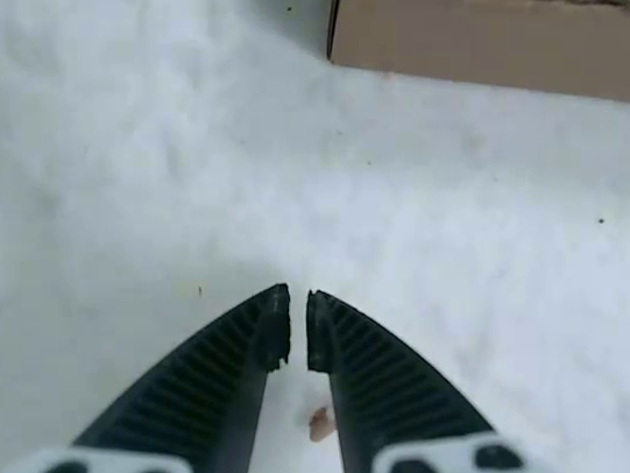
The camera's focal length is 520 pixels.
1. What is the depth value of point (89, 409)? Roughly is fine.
6 in
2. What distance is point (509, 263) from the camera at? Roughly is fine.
7 in
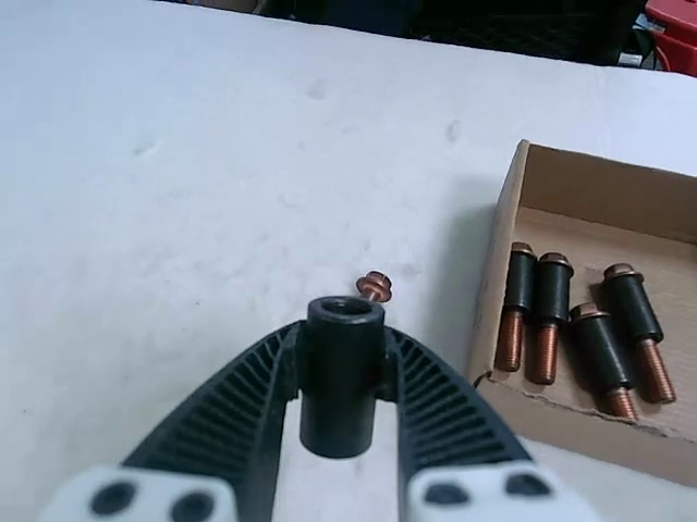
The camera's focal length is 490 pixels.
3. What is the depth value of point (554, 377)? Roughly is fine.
10 in
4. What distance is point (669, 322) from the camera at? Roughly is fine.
11 in
